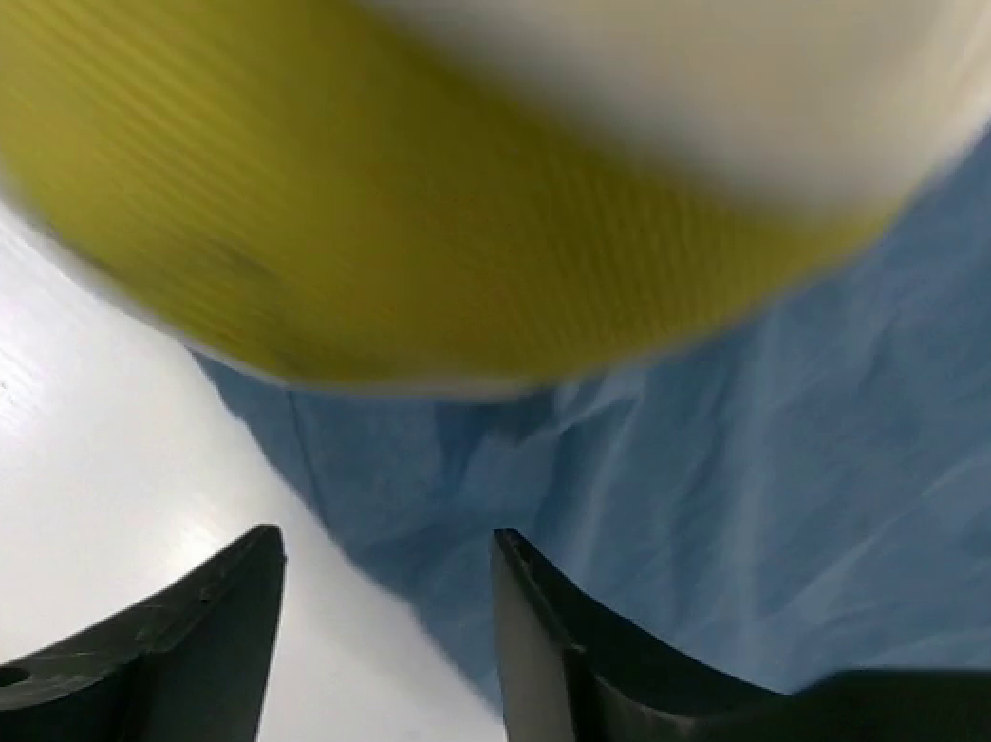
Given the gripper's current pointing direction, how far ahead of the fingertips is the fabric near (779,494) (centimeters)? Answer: Still 9.4 cm.
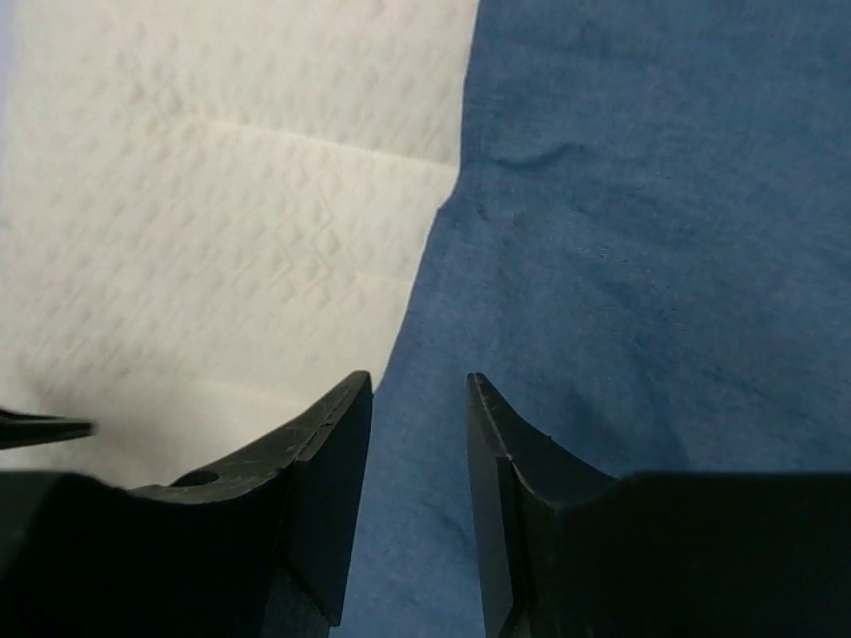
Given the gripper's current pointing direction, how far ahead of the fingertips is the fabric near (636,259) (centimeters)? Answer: Still 6.1 cm.
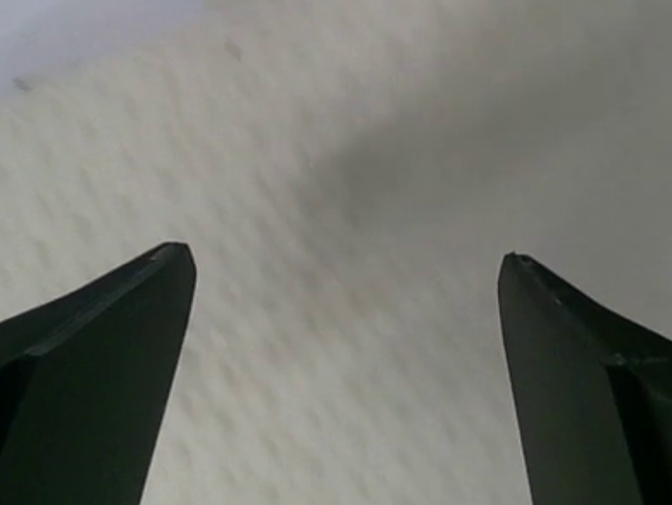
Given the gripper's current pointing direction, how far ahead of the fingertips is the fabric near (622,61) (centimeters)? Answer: Still 11.9 cm.
